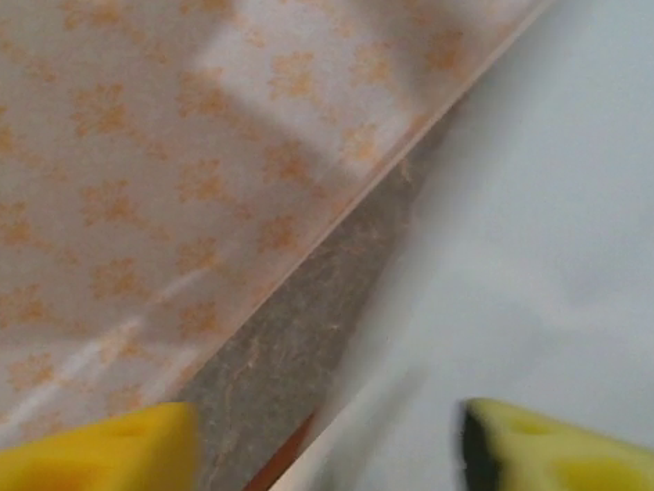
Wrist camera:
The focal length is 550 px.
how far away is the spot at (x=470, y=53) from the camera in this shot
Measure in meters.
Roughly 0.627m.
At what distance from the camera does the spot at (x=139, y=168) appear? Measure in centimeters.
52.3cm or so.
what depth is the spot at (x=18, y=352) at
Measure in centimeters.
57.2cm or so.
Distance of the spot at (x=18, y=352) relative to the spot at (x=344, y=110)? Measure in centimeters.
Estimated: 43.6cm.
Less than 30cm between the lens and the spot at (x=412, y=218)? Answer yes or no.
No.
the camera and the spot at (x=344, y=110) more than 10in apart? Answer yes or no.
Yes.
